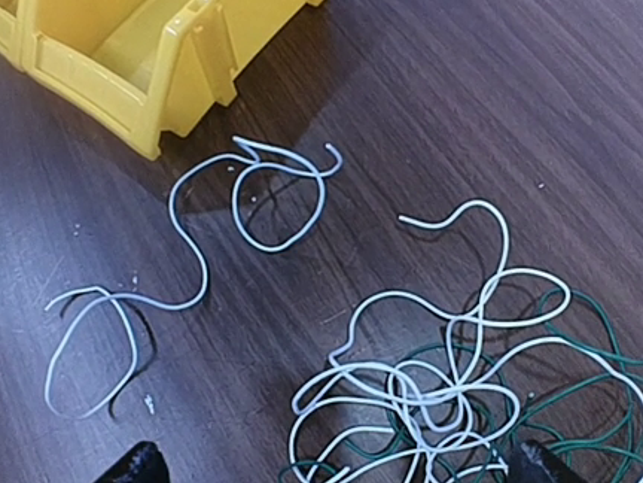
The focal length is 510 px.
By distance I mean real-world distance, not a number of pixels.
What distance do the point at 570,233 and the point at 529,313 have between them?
49 millimetres

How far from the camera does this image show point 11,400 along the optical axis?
0.221 m

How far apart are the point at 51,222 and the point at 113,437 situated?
0.396 ft

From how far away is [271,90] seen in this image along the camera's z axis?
27.2cm

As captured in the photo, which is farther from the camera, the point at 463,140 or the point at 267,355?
the point at 463,140

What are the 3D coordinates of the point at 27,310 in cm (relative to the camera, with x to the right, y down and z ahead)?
(-15.6, 3.9, 23.7)

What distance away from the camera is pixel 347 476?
8.10 inches

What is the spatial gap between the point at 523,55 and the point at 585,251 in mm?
124

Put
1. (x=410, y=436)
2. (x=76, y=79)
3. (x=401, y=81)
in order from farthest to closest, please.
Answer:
(x=401, y=81) → (x=76, y=79) → (x=410, y=436)

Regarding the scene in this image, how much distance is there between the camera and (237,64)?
246 mm

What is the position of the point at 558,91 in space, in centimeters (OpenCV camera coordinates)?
(13.9, -8.6, 26.4)

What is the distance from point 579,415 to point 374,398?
3.88 inches

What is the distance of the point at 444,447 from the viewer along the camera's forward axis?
19.7 cm

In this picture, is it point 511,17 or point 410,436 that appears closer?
point 410,436

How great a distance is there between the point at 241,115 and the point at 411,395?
169 mm

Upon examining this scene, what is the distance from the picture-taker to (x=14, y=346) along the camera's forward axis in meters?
0.231

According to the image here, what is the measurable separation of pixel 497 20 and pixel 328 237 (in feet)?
0.586

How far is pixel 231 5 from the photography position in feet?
0.711

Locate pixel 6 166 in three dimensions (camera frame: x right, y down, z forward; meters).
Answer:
(-0.194, -0.043, 0.267)

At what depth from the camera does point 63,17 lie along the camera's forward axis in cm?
24.9

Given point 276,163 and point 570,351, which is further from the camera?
point 276,163

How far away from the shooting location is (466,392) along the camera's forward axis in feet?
0.706

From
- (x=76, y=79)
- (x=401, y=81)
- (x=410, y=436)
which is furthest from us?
(x=401, y=81)
